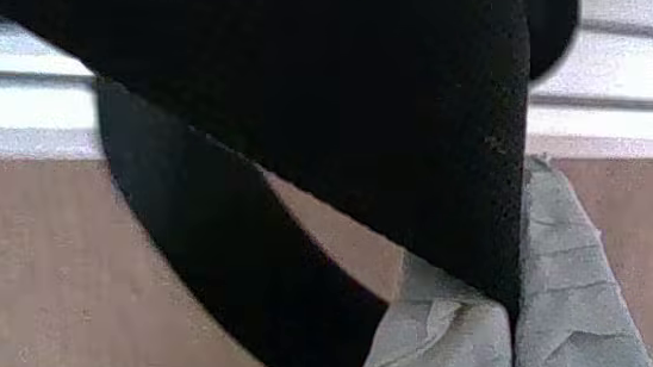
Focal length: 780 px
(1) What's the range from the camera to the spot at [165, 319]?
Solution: 406 mm
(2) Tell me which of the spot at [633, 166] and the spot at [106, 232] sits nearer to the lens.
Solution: the spot at [106, 232]
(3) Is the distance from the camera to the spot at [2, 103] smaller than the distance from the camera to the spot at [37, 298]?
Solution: yes
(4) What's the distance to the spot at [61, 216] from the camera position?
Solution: 379 mm
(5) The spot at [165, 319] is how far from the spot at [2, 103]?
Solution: 163 mm
